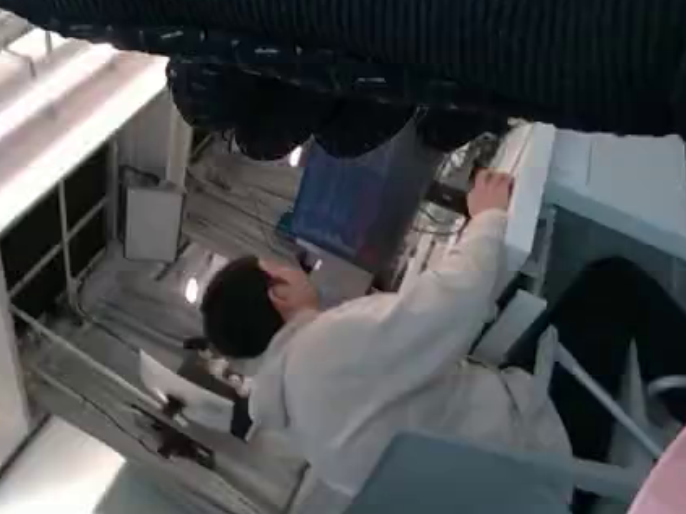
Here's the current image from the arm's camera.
(1) What's the camera's distance to the spot at column 242, row 320 (mm)? Answer in JSON.
Solution: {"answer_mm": 1260}
(2) is the camera less than 2000 mm away from the spot at column 265, row 394
Answer in JSON.
Solution: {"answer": true}
(3) What's the distance to the spot at column 354, row 38 from the camera position (mm)? Answer in JSON.
Solution: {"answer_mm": 79}
(4) What depth does the camera see the spot at column 138, row 17 at (mm)? Answer in JSON.
Solution: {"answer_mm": 84}
